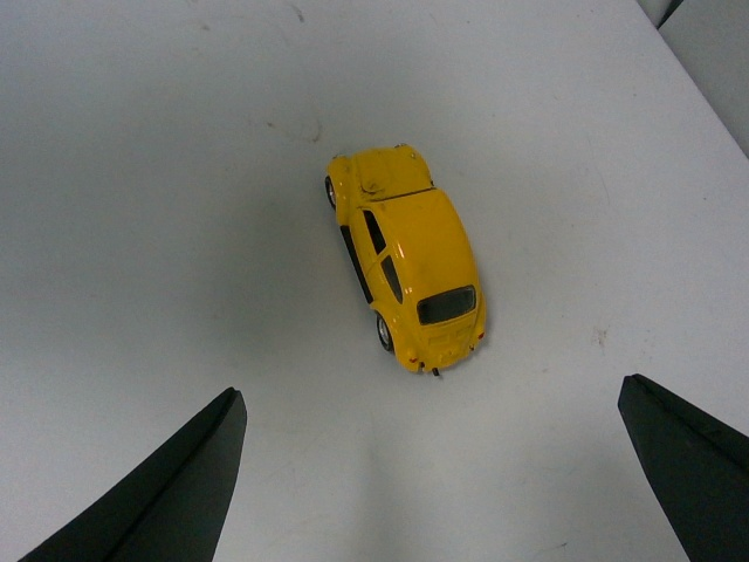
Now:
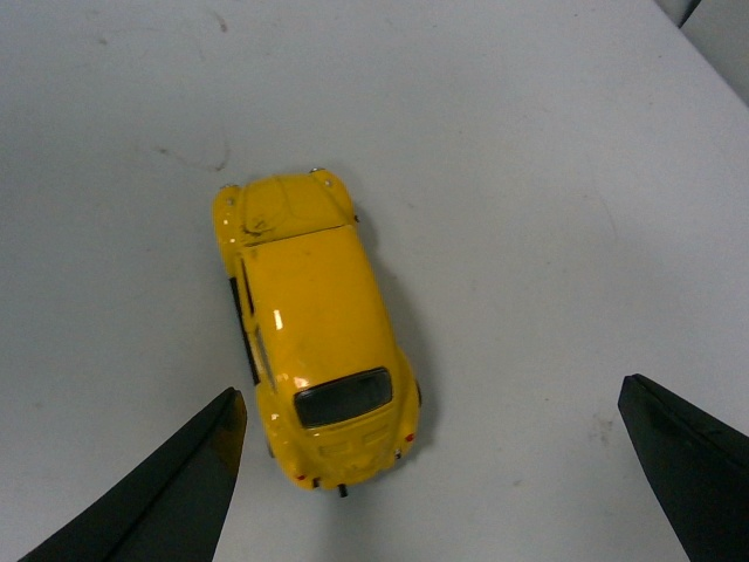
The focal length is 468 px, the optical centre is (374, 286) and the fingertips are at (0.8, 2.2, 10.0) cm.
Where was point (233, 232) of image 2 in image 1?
[351, 191]
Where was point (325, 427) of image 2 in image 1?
[435, 325]
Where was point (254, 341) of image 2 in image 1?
[378, 269]
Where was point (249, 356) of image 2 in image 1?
[363, 282]
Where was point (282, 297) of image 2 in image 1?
[405, 237]
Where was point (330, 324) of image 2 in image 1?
[437, 256]
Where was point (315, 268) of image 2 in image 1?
[425, 218]
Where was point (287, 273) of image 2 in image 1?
[406, 221]
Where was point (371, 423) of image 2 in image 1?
[462, 323]
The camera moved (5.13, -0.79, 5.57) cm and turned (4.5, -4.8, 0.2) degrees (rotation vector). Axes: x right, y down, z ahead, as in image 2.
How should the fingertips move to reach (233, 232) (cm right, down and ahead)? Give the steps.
Same point in image 1: (351, 191)
Lens distortion: small
With the camera's turn undone = (351, 191) rotated by (-4.5, 4.8, -0.2) degrees = (390, 229)
Shift in x = 390 - 233 = 157 px
Pixels from centre = 390 - 374 = 16 px
Depth = (focal length * move right - pixels from centre * move ahead) / shift = (468 * 5.13 - 16 * 5.57) / 157 = (2400.84 - 89.12) / 157 = 2311.72 / 157 = 14.7 cm
Right of the camera = (x - centre x) * depth / focal length = (233 - 374) * 14.7 / 468 = -4.4 cm
Down from the camera = (y - centre y) * depth / focal length = (232 - 286) * 14.7 / 468 = -1.7 cm
Offset = (right, down, depth) - fingertips = (-4.4, -1.7, 14.7) - (0.8, 2.2, 10.0) = (-5.2, -3.9, 4.7) cm
Is that point where the fingertips would close? no
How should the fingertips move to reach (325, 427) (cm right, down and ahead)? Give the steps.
Same point in image 1: (435, 325)
Lens distortion: small
With the camera's turn undone = (435, 325) rotated by (-4.5, 4.8, -0.2) degrees = (476, 363)
Shift in x = 476 - 325 = 151 px
Pixels from centre = 476 - 374 = 102 px
Depth = (focal length * move right - pixels from centre * move ahead) / shift = (468 * 5.13 - 102 * 5.57) / 151 = (2400.84 - 568.14) / 151 = 1832.7 / 151 = 12.1 cm
Right of the camera = (x - centre x) * depth / focal length = (325 - 374) * 12.1 / 468 = -1.3 cm
Down from the camera = (y - centre y) * depth / focal length = (427 - 286) * 12.1 / 468 = 3.6 cm
Offset = (right, down, depth) - fingertips = (-1.3, 3.6, 12.1) - (0.8, 2.2, 10.0) = (-2.1, 1.4, 2.1) cm
Is that point where the fingertips would close? no
